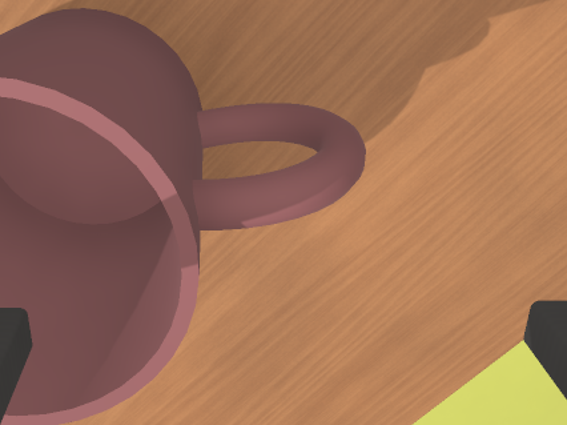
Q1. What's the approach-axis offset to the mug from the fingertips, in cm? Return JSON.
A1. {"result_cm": 8.9}

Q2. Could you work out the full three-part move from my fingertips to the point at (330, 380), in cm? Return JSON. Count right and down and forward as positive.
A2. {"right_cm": 3.1, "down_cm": 9.4, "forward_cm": 9.1}

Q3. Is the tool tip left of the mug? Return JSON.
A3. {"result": false}

